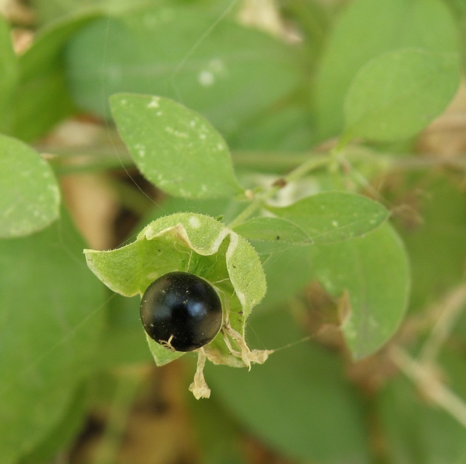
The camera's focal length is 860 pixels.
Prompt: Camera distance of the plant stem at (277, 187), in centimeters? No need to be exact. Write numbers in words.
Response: nine centimetres

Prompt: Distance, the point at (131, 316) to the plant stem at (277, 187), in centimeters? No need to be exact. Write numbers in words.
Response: four centimetres

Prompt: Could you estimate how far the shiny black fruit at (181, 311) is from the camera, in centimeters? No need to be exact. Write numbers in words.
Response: seven centimetres

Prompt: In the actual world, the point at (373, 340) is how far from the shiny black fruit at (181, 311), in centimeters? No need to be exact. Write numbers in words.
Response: three centimetres

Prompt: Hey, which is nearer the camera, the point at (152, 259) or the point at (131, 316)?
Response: the point at (152, 259)

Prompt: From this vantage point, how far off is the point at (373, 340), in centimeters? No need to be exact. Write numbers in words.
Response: nine centimetres

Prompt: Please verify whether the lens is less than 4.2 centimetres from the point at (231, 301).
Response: no

